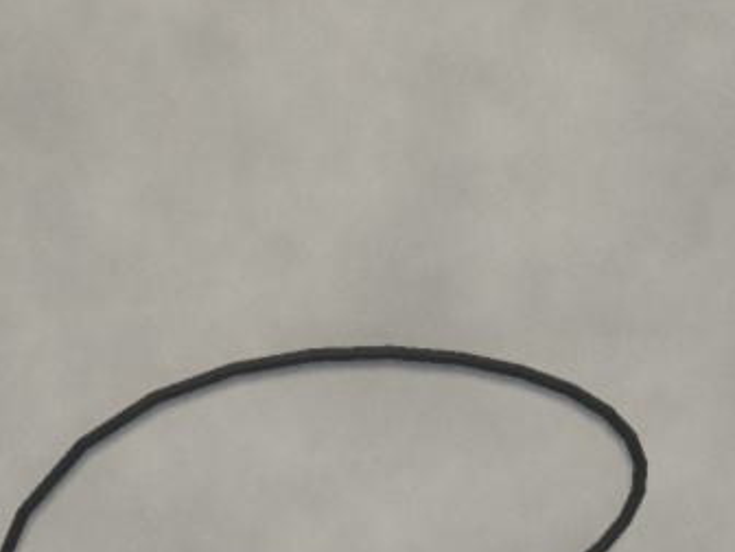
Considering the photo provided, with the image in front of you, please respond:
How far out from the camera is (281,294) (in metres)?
0.250

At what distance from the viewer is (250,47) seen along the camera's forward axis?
0.247m

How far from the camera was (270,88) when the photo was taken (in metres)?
0.248

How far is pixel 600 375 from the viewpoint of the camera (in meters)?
0.261

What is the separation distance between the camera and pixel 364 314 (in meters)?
0.253
